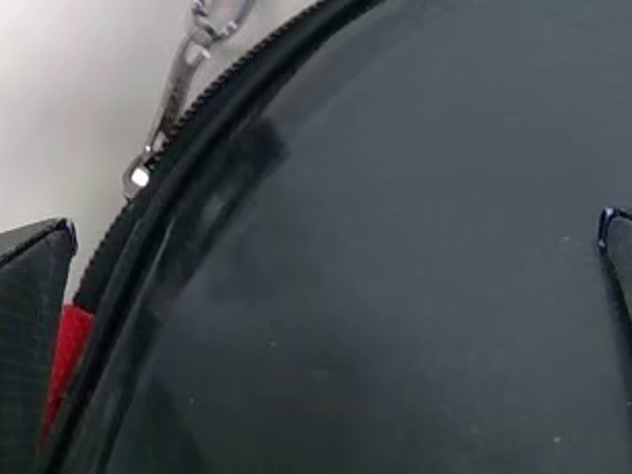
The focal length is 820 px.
The image puts the spot at (305, 260) at a depth of 10.8cm.
As the crow flies, the spot at (577, 345) to the spot at (307, 295) is 3.4cm.
The spot at (468, 161) and the spot at (626, 242) sit about 2.4cm from each other.
As the crow flies, the spot at (305, 260) to the spot at (624, 386) is 4.2cm.
The camera sees the spot at (626, 242) at a depth of 9.9cm.
The spot at (307, 295) sits 10.6cm from the camera.
The z-distance from the camera to the spot at (468, 161) is 11.3cm.
